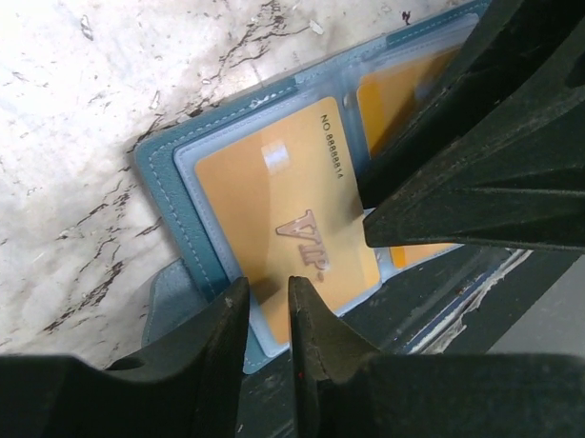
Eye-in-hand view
1. Is there more horizontal room between the card holder at x=171, y=151 and the right edge of the photo than between it and the left edge?
yes
2. If the robot shifts sideways to the camera's right, does it go away from or toward the card holder at x=171, y=151?
away from
